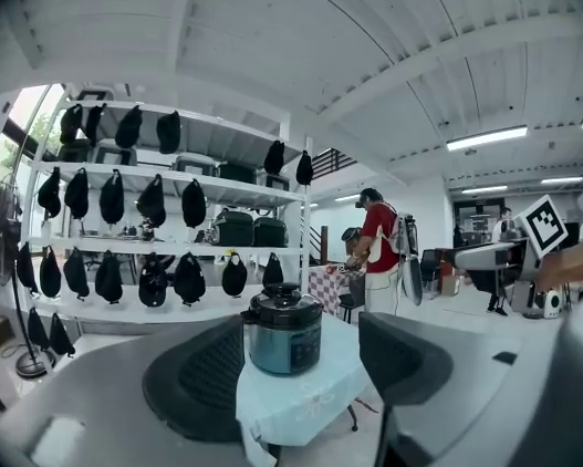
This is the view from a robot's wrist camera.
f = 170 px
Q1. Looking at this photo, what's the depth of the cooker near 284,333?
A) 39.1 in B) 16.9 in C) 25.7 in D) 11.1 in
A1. B)

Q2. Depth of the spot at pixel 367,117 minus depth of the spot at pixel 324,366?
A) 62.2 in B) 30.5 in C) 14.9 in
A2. A)

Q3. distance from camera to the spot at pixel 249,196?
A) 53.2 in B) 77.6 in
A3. A)

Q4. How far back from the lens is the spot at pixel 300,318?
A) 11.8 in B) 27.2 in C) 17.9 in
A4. C)

